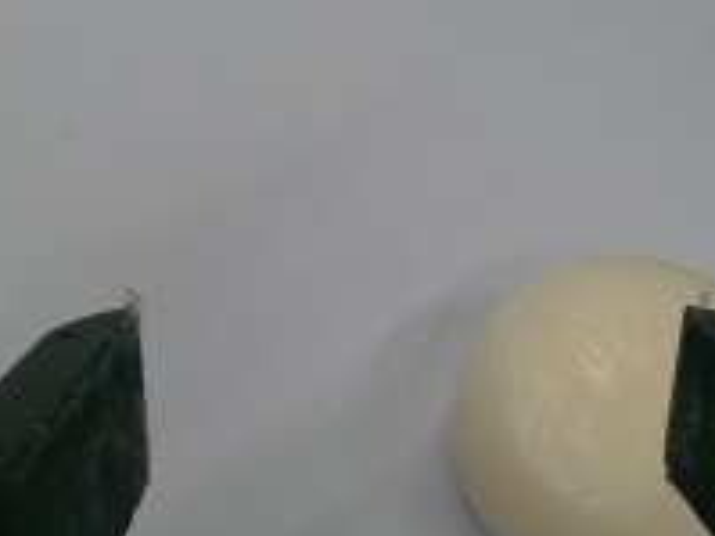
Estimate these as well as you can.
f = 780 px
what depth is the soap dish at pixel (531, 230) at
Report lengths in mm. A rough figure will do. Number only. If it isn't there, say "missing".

missing

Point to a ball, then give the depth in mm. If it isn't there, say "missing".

(609, 422), 136 mm

